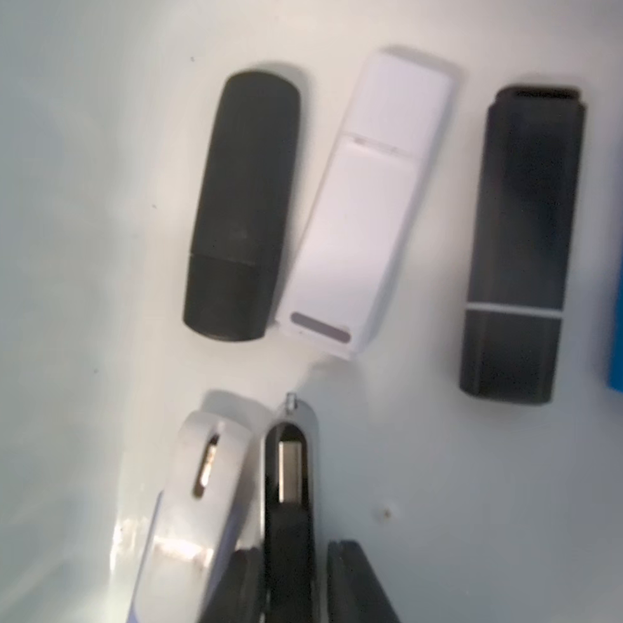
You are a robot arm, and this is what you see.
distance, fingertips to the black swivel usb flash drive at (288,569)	0.4 in
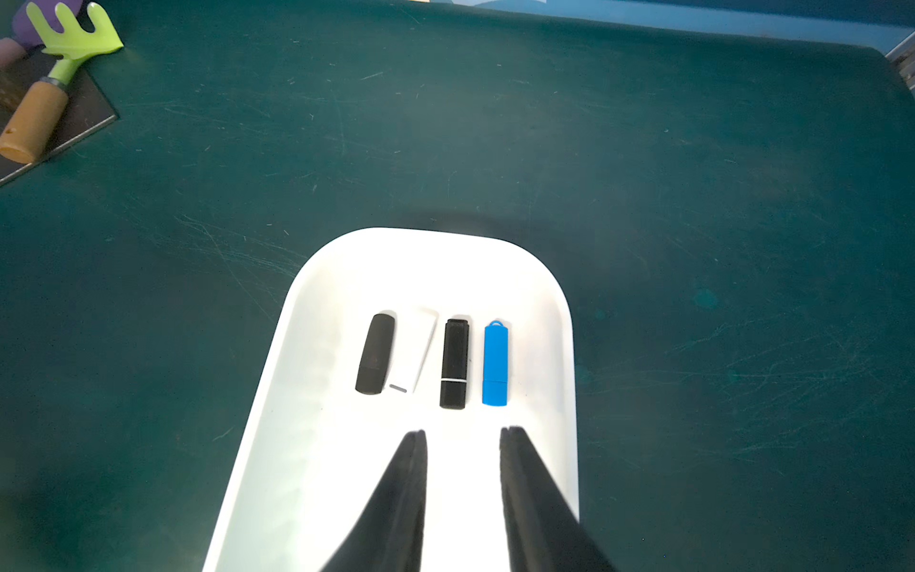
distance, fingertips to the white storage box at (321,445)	6.3 in
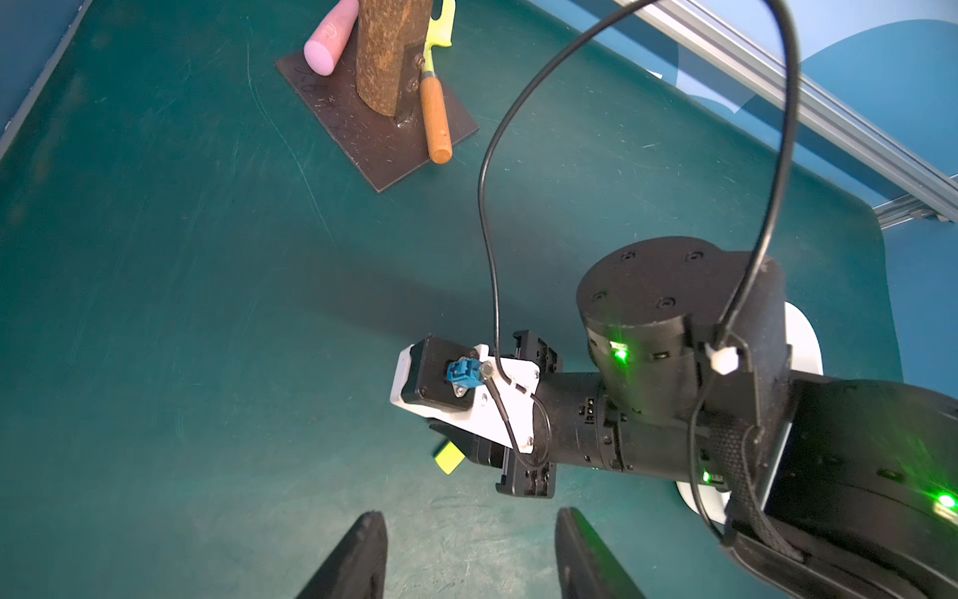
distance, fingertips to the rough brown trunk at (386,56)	12.1 in
